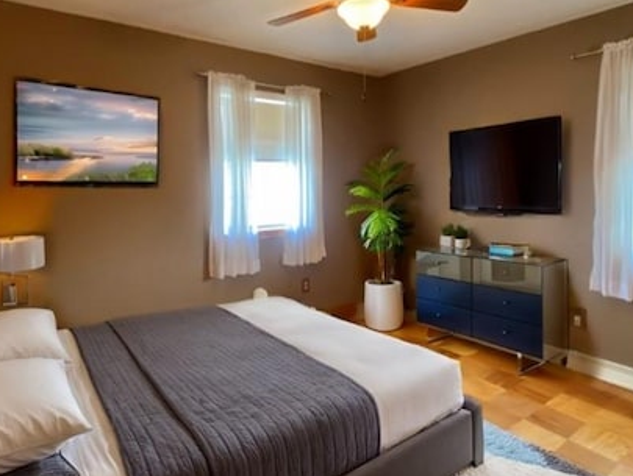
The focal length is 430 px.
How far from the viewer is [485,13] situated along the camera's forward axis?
113 inches

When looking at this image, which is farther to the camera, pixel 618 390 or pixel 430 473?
pixel 618 390

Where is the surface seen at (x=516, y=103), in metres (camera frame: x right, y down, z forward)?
(1.70, -1.15, 3.43)

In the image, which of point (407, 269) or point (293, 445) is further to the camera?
point (407, 269)

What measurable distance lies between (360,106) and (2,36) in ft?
10.2

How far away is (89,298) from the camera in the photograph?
3.21m

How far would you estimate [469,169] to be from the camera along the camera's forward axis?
3.80 meters

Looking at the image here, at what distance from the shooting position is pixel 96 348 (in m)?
2.30

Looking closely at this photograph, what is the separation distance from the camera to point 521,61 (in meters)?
3.35

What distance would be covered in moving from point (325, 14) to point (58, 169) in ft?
7.14

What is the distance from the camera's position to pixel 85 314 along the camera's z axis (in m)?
3.20

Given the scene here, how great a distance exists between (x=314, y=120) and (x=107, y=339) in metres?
2.55

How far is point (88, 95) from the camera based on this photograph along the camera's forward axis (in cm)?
302

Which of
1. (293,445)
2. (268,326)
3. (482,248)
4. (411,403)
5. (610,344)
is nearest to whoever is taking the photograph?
(293,445)

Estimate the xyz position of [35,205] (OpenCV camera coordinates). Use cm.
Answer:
(-191, -25, 296)

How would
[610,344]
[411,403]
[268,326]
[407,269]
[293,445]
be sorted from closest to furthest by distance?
1. [293,445]
2. [411,403]
3. [268,326]
4. [610,344]
5. [407,269]

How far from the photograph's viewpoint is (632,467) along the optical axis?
87.2 inches

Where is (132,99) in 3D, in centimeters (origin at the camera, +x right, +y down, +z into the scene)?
(-140, -108, 318)

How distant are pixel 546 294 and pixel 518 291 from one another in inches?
7.4

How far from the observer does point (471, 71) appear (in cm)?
373

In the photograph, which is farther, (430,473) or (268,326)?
(268,326)

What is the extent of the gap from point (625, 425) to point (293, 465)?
2.15 metres

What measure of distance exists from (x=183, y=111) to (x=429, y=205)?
8.26 ft
